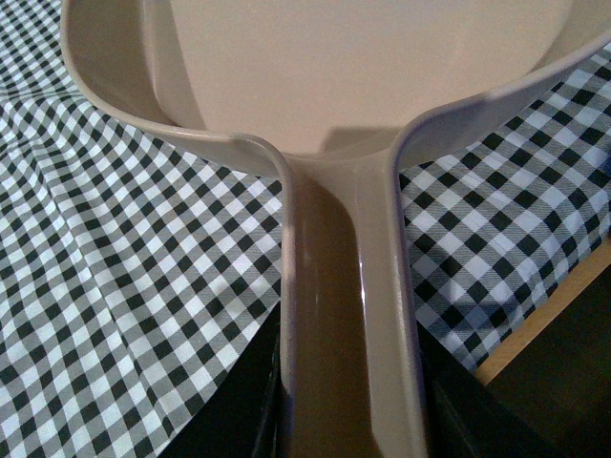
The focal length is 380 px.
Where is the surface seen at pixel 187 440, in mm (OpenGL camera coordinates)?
(-19, -33, -61)

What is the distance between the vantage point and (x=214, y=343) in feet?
0.773

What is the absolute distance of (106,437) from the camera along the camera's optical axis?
0.742ft

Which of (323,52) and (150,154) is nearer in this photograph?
(323,52)

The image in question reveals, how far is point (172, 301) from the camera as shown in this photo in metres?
0.254

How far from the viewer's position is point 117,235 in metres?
0.288

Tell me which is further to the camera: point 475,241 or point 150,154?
point 150,154

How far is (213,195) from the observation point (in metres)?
0.284

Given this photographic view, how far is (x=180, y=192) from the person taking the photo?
0.292 meters

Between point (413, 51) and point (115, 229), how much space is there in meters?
0.242

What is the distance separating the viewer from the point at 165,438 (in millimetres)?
218

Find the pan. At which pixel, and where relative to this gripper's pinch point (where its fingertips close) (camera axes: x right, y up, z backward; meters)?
(354,66), offset (0.014, 0.098, -0.073)

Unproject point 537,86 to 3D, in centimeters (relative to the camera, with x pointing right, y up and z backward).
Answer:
(5.5, 3.5, -8.8)

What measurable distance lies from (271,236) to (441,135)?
0.172 m

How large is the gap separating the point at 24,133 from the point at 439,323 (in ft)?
1.331

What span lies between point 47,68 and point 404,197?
1.314 ft

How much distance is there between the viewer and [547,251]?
0.220 meters

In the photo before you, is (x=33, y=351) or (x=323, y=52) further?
(x=33, y=351)
